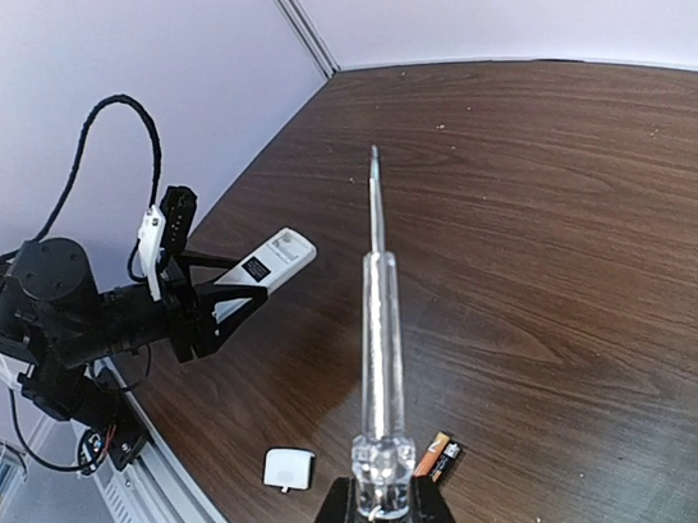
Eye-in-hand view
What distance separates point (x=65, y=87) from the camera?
55.5 cm
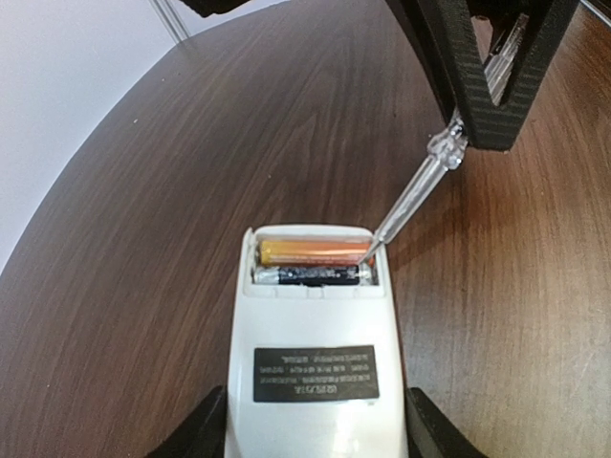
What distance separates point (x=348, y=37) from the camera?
27.5 cm
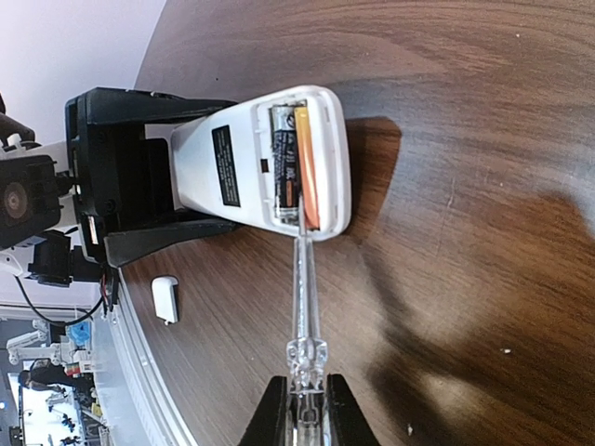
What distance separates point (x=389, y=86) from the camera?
10.6 cm
